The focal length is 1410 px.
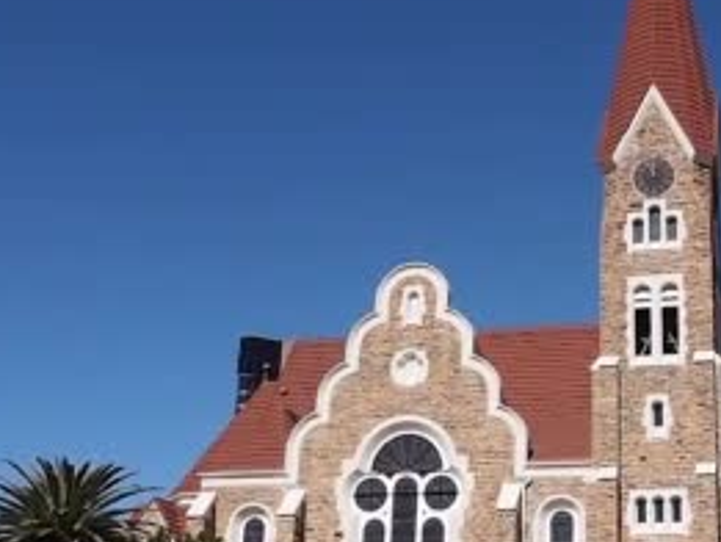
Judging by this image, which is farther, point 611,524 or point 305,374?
point 305,374

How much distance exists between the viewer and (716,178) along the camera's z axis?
4769 cm

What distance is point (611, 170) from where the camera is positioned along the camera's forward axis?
4646 cm

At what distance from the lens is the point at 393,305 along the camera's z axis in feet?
155

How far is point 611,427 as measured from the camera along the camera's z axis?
141ft

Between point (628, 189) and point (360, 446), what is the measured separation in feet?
39.9

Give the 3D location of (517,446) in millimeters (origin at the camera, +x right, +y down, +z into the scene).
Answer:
(4923, 5507, 43902)

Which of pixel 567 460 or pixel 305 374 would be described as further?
pixel 305 374

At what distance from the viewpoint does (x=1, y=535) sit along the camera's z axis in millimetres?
43507

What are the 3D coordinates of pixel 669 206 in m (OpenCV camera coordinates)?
(10.09, -2.12, 45.19)

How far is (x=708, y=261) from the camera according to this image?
4383 centimetres

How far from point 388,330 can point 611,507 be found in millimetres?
9777

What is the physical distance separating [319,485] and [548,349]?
920 centimetres

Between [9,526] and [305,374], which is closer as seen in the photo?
[9,526]

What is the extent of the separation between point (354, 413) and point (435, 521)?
4498 millimetres

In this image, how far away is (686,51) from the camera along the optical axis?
1891 inches

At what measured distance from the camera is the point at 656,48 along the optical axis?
157 feet

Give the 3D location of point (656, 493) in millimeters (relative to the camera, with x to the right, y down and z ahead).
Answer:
(8869, 6716, 41716)

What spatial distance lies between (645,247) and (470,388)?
286 inches

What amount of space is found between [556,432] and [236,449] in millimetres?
11193

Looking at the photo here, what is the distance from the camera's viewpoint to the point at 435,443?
45.2 meters
